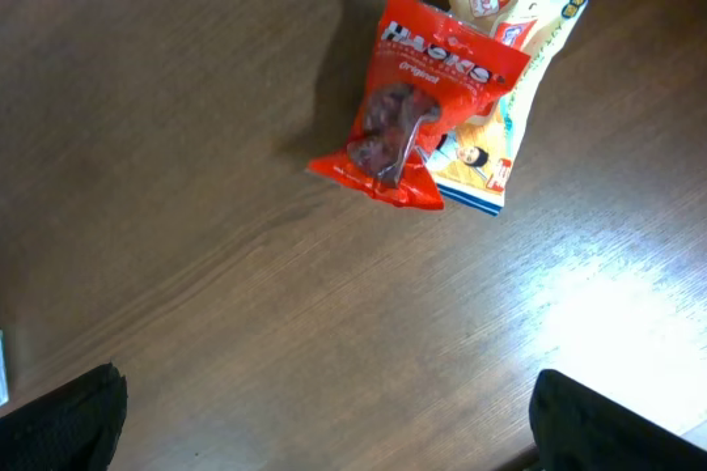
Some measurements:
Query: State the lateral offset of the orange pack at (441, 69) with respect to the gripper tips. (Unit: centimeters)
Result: 8.1 right
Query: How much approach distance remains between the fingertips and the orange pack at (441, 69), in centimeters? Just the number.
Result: 25.5
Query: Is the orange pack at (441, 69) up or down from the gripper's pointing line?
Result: up
